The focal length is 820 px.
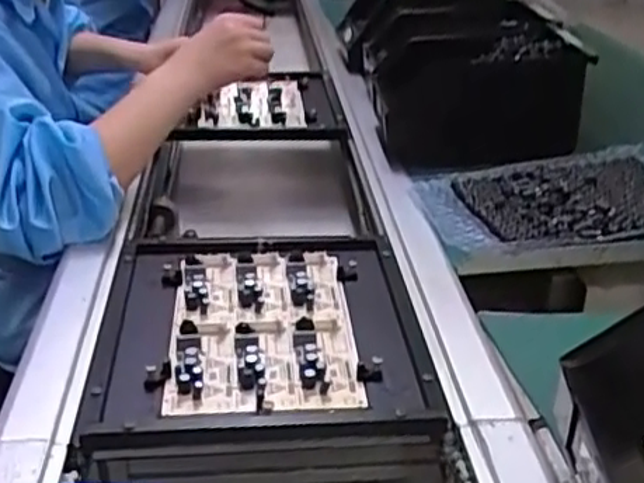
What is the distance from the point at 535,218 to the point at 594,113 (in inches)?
6.61

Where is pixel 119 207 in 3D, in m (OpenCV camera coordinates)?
(-0.172, -0.029, 0.706)

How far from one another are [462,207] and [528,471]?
302 millimetres

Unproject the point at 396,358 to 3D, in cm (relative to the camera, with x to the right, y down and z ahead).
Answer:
(5.0, 7.9, 55.6)

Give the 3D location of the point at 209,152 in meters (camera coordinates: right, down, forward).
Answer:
(-0.140, -0.112, 1.034)

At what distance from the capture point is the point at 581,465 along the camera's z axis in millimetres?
412

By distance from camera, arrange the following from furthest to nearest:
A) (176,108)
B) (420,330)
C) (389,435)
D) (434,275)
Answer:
(176,108)
(434,275)
(420,330)
(389,435)

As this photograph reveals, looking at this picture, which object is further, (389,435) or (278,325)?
(278,325)

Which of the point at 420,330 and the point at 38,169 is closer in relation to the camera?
the point at 420,330

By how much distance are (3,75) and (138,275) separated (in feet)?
0.74

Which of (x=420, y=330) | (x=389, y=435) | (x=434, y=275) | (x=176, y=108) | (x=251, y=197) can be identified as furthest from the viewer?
(x=251, y=197)

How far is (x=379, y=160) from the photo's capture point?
2.604 ft

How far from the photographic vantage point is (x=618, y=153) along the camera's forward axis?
78.5 cm

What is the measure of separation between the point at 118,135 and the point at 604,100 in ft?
1.52

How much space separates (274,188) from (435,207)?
0.32 m

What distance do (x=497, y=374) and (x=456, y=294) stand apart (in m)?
0.10

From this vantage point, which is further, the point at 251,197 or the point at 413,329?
the point at 251,197

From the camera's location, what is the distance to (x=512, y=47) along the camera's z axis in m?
0.83

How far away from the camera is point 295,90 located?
95.2cm

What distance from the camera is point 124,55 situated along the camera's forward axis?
86.5cm

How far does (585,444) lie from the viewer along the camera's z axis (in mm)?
415

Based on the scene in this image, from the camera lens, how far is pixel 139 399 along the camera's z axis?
1.758 ft

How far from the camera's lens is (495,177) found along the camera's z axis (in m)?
0.76
